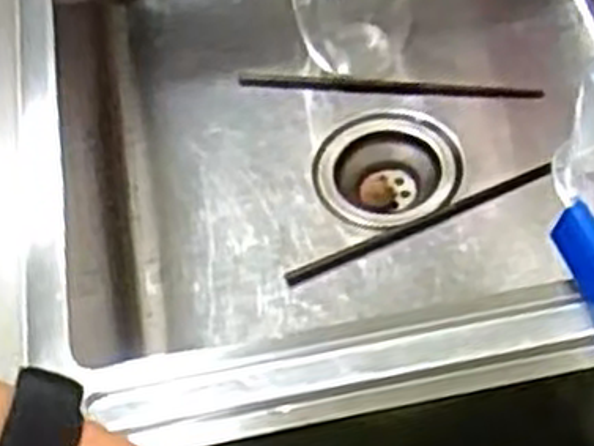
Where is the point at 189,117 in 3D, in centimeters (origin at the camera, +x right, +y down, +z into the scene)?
(-8.4, -8.3, 90.3)

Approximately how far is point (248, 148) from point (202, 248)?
0.319 feet

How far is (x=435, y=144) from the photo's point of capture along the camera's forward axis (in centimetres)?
85.5

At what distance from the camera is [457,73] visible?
0.90 metres

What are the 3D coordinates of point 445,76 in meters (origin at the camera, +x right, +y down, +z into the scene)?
(0.117, -0.115, 0.893)

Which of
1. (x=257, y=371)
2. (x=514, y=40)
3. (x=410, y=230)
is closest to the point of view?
(x=257, y=371)

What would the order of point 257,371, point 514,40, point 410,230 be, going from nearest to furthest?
point 257,371 < point 410,230 < point 514,40

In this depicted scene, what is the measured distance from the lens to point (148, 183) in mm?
875

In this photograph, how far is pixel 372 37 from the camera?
36.67 inches

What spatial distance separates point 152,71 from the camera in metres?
0.93

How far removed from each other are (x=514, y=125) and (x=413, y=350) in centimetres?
35.4

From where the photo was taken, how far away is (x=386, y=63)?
0.90 meters

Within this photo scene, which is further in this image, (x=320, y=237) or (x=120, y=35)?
(x=120, y=35)

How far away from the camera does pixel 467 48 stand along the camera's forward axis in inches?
35.84

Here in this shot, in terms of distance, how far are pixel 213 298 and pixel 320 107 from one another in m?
0.19

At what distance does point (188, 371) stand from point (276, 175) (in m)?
0.33

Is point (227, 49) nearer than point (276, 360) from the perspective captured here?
No

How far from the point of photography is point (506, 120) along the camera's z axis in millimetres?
859

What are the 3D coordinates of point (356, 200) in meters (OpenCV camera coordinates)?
(0.046, -0.017, 0.859)

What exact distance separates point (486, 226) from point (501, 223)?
12mm

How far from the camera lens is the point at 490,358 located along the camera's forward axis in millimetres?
540

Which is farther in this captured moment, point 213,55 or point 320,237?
point 213,55

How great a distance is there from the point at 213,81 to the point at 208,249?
0.16 meters
